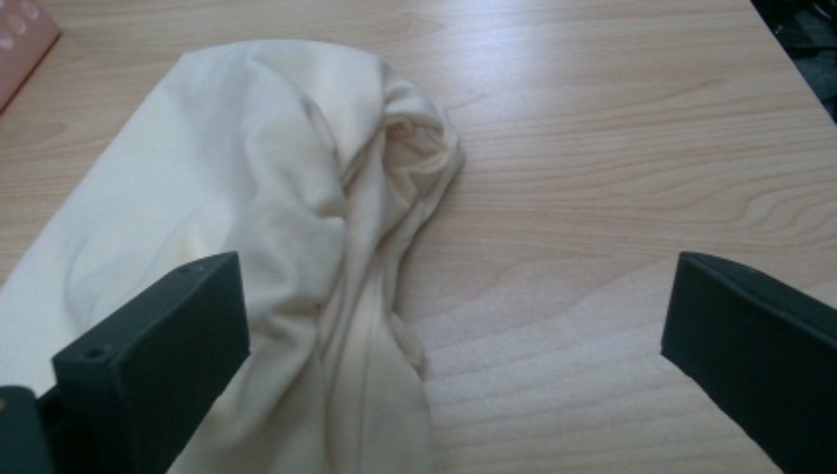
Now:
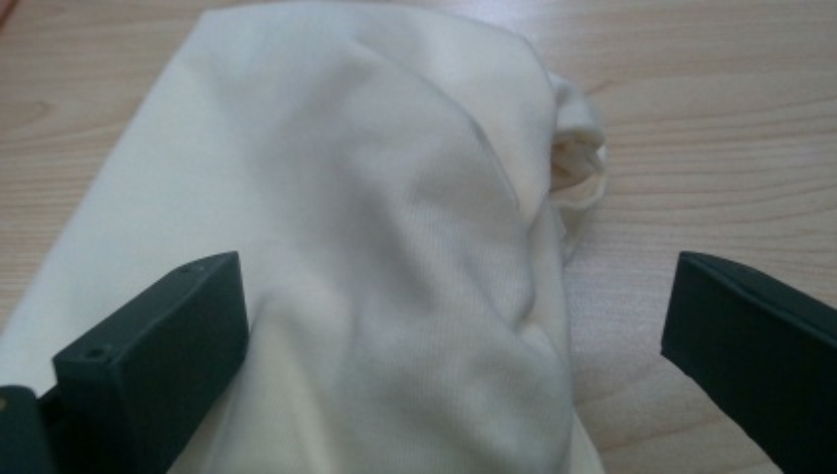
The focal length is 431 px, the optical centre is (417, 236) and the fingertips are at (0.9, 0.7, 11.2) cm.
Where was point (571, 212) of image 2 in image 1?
[419, 176]
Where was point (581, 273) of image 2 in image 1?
[441, 228]
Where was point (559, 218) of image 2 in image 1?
[409, 180]
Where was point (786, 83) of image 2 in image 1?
[615, 92]
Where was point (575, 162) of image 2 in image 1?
[420, 141]
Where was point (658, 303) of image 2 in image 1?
[496, 247]
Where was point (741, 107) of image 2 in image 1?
[579, 109]
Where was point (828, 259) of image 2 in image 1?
[626, 213]
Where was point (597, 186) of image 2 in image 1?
[441, 159]
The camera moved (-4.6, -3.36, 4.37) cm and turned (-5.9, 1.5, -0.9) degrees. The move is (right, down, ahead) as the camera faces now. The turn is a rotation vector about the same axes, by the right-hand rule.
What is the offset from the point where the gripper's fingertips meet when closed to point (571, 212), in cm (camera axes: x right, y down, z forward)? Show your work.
In image 1: (419, 176)
Lens distortion: small
Without the rotation = (419, 176) rotated by (5.9, -1.5, 0.9) degrees = (409, 130)
Disparity in x = 409 − 571 = -162 px
Pixels from centre = 409 − 417 = -8 px
Depth = (focal length × move right − pixels from centre × move ahead) / disparity = (431 × (-4.6) − (-8) × 4.37) / (-162) = (-1982.6 − (-34.96)) / (-162) = -1947.64 / (-162) = 12.0 cm
Right of the camera = (x − centre x) × depth / focal length = (571 − 417) × 12.0 / 431 = 4.3 cm
Down from the camera = (y − centre y) × depth / focal length = (212 − 236) × 12.0 / 431 = -0.7 cm
Offset = (right, down, depth) − fingertips = (4.3, -0.7, 12.0) − (0.9, 0.7, 11.2) = (3.4, -1.4, 0.8) cm
Is that point where the fingertips would close? maybe
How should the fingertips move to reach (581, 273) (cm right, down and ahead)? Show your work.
In image 1: (441, 228)
Lens distortion: small
Without the rotation = (441, 228) rotated by (5.9, -1.5, 0.9) degrees = (430, 184)
Disparity in x = 430 − 581 = -151 px
Pixels from centre = 430 − 417 = 13 px
Depth = (focal length × move right − pixels from centre × move ahead) / disparity = (431 × (-4.6) − 13 × 4.37) / (-151) = (-1982.6 − 56.81) / (-151) = -2039.41 / (-151) = 13.5 cm
Right of the camera = (x − centre x) × depth / focal length = (581 − 417) × 13.5 / 431 = 5.1 cm
Down from the camera = (y − centre y) × depth / focal length = (273 − 236) × 13.5 / 431 = 1.2 cm
Offset = (right, down, depth) − fingertips = (5.1, 1.2, 13.5) − (0.9, 0.7, 11.2) = (4.2, 0.5, 2.3) cm
Is that point where the fingertips would close? no
